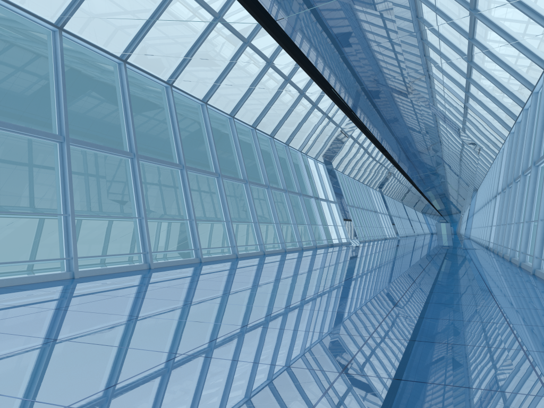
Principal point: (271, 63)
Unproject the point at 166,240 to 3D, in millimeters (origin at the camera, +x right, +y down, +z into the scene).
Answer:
(-8727, 14582, 37037)

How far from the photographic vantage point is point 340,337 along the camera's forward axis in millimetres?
3310

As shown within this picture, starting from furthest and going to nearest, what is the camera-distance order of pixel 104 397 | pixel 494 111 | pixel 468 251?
pixel 468 251 > pixel 494 111 > pixel 104 397

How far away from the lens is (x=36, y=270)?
4337 centimetres

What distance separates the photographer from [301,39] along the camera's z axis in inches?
282

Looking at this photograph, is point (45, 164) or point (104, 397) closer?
point (104, 397)

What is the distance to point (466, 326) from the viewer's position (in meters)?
3.69

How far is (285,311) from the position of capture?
4.35 m

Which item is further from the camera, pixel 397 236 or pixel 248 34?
pixel 397 236

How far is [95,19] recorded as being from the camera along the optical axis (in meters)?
7.93

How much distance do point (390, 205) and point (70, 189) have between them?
50059 mm

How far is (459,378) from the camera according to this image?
94.6 inches

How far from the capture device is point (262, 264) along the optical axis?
1009 centimetres

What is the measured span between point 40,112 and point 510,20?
170 ft

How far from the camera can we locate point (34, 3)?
7.72 m

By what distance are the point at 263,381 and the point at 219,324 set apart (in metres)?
1.51

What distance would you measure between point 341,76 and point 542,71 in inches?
225

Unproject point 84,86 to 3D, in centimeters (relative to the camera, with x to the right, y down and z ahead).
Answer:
(-2066, 254, 4962)

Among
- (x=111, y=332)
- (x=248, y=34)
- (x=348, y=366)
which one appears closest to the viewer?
(x=348, y=366)

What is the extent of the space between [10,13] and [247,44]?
56.2 m

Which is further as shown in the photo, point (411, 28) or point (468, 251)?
point (468, 251)

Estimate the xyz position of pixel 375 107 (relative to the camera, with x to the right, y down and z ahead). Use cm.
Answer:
(263, 111, 1145)

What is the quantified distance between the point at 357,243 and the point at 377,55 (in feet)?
55.2
